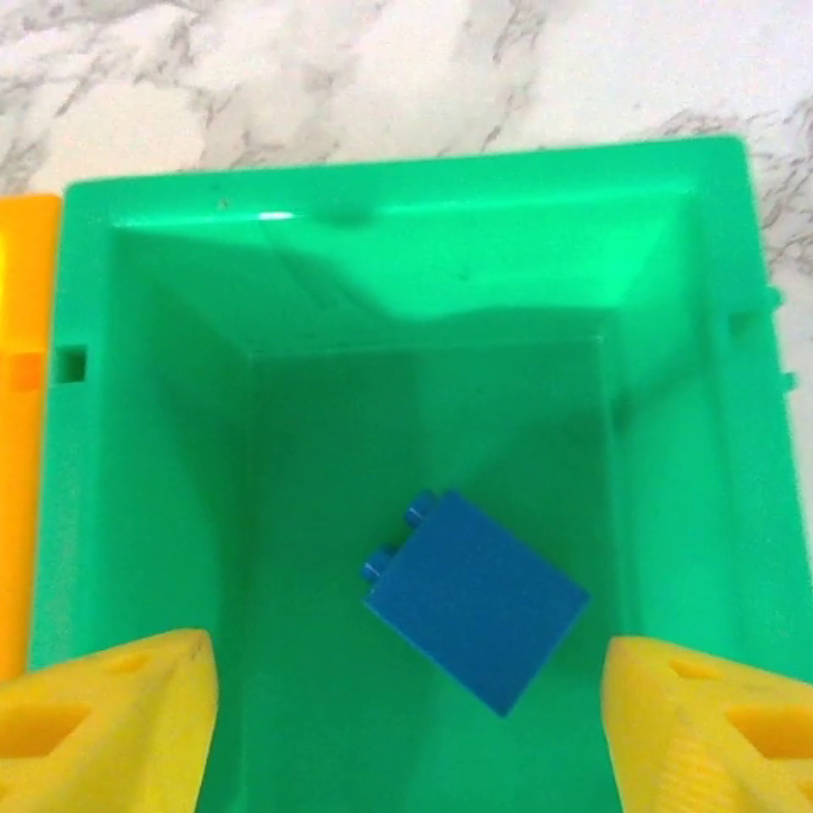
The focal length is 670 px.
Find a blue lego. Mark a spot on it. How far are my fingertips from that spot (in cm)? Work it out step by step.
Where the fingertips would meet: pixel (410, 669), depth ≈ 9.3 cm
Blue lego: pixel (464, 591), depth ≈ 14.2 cm
Ahead = object depth - fingertip depth = 14.2 - 9.3 = 4.9 cm
Right of the fingertips ≈ 1.2 cm
Down from the fingertips ≈ 0.2 cm
Total distance = √(ahead² + right² + down²) = √(4.9² + 1.2² + 0.2²) = 5.0 cm
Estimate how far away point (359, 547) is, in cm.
17.8
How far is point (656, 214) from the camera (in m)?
0.119
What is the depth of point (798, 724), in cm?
7.0
